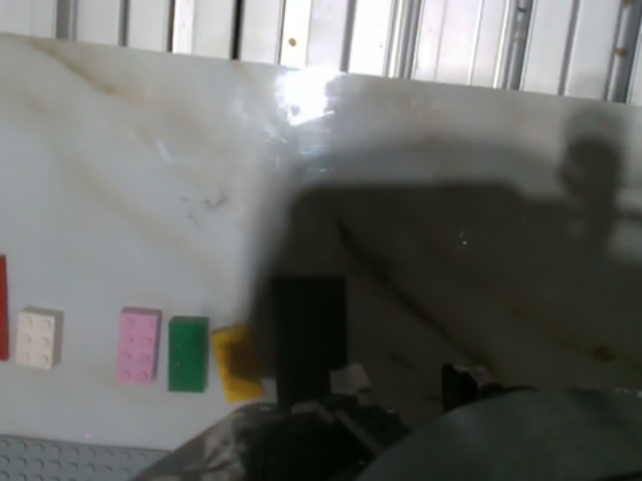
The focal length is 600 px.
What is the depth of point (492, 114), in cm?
25.4
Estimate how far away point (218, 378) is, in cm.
27.3
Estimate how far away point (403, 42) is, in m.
0.249
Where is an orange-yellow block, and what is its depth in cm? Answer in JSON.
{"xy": [230, 338], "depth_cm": 26.6}
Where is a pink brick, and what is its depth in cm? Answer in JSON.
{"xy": [138, 319], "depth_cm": 26.1}
